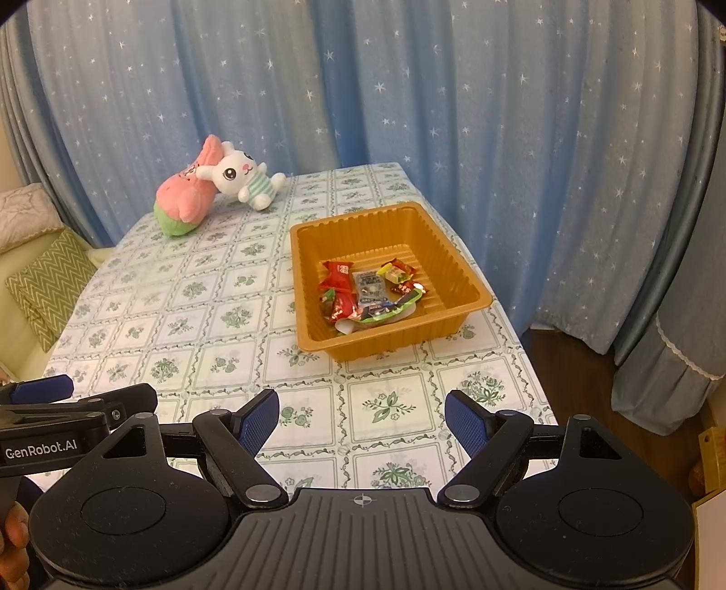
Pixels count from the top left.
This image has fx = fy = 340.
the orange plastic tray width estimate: 21.0 cm
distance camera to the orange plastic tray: 42.6 cm
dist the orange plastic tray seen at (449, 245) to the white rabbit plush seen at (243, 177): 48.3 cm
